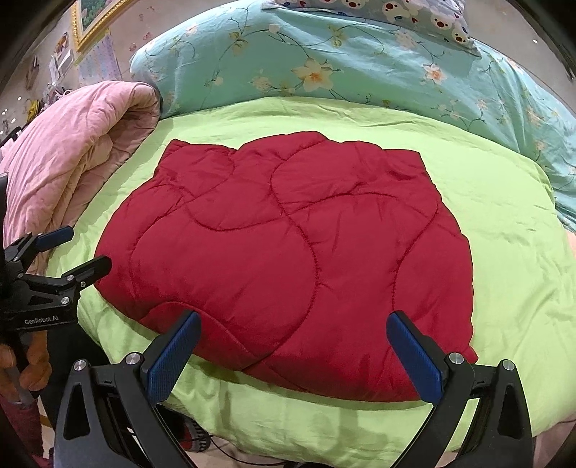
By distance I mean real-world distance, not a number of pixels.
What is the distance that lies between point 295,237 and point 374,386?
0.443ft

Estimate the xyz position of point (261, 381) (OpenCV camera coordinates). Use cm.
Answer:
(-3.1, 13.6, 19.2)

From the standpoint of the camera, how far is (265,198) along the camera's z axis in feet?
0.71

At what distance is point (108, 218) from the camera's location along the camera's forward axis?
395 millimetres

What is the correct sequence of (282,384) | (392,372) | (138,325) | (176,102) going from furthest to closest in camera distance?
(176,102) > (138,325) > (282,384) > (392,372)

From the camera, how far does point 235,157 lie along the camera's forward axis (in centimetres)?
31.0

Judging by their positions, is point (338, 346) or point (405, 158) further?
point (405, 158)

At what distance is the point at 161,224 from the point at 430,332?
0.28 meters

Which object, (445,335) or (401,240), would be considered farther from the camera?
(401,240)

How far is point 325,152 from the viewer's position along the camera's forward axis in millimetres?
262

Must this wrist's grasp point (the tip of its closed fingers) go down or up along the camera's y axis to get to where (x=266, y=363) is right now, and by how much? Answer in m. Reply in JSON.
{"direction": "down", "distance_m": 0.054}

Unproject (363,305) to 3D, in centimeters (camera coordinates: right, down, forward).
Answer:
(5.2, 4.3, 15.2)

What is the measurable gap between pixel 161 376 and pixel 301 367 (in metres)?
0.11

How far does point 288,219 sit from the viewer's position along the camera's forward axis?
19.6 cm

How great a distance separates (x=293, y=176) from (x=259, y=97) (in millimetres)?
475

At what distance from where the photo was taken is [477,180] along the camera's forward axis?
1.083 ft

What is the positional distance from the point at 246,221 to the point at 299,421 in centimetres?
19.7

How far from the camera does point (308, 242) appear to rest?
179 millimetres

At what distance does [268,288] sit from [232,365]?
8.1 centimetres

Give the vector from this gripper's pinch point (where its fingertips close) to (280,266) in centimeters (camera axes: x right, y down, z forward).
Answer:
(-1.0, -2.1, 4.1)

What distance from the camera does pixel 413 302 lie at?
0.15 m

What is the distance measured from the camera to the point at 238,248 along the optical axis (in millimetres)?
182

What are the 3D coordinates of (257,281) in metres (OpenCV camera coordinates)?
(-0.026, 0.027, 0.165)

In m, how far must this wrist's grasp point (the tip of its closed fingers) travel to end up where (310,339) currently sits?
0.04

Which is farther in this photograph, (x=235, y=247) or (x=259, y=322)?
(x=235, y=247)

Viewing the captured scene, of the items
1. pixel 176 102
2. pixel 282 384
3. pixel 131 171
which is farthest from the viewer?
pixel 176 102

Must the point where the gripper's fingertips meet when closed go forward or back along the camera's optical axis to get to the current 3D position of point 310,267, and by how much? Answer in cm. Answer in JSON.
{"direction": "forward", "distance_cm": 4.0}
